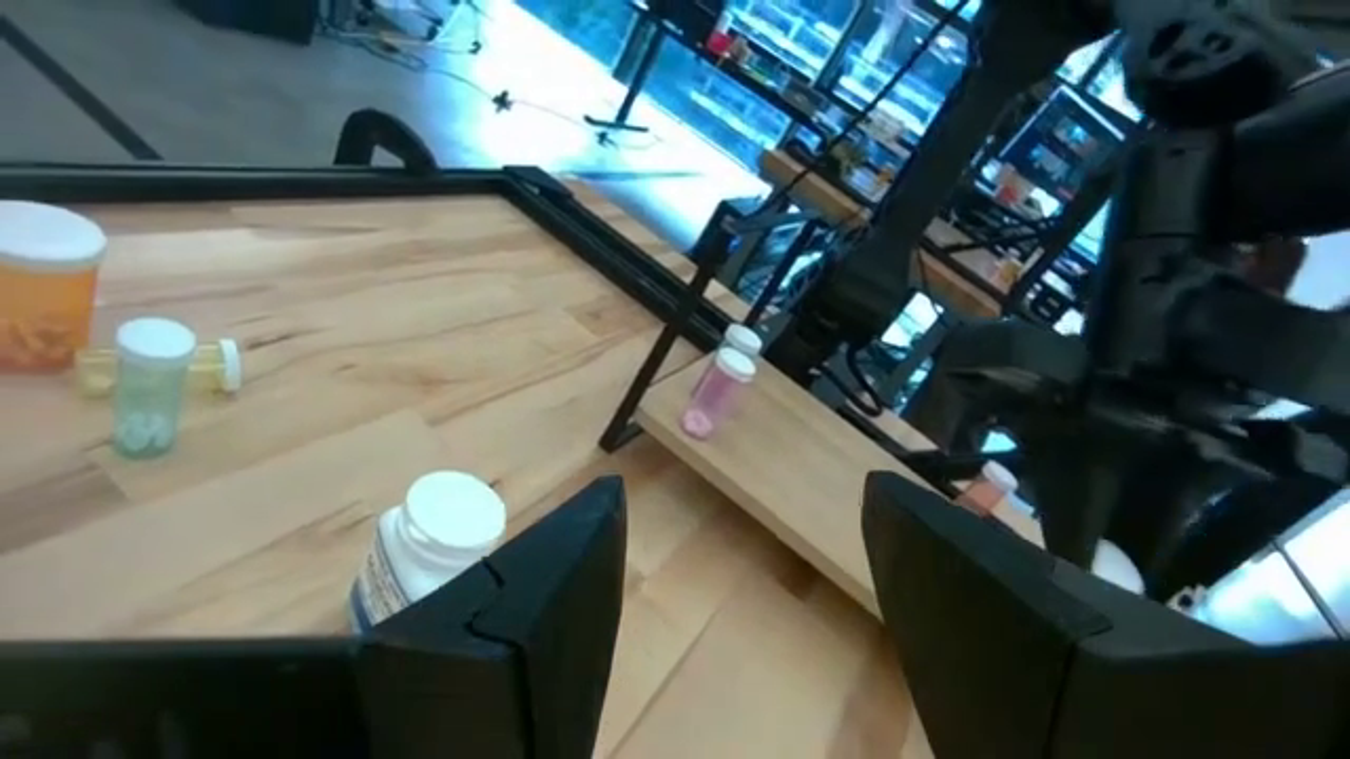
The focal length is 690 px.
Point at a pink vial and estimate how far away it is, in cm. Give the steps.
Location: (728, 376)
Endpoints: (695, 437), (741, 352)
Size in pixels = √((741 − 695)² + (437 − 352)²) = 97 px
Physical size ≈ 6.7 cm
Distance = focal length × physical size / size in pixels = 690 × 6.7 / 97 = 47.7 cm
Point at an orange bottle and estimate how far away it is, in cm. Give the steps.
Location: (53, 243)
Endpoints: (53, 207), (53, 370)
Size in pixels = 370 − 207 = 163 px
Physical size ≈ 7.4 cm
Distance = focal length × physical size / size in pixels = 690 × 7.4 / 163 = 31.3 cm
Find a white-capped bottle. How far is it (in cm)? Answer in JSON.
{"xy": [437, 534], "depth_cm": 25.2}
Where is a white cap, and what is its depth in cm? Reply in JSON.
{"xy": [157, 344], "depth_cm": 28.2}
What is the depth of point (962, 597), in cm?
7.5
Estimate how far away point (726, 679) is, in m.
0.38
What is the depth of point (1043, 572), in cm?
7.0
